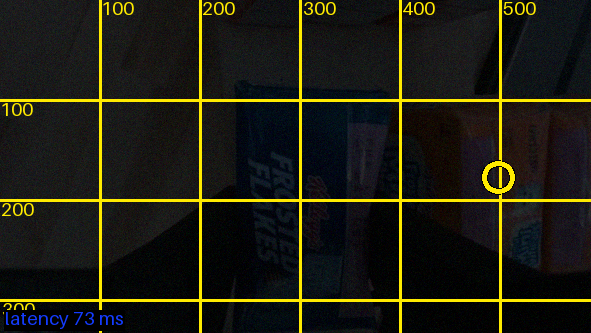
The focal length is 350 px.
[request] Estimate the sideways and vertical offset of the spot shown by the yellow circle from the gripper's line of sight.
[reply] right 2.7 in, up 0.2 in
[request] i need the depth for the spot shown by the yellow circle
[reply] 4.5 in
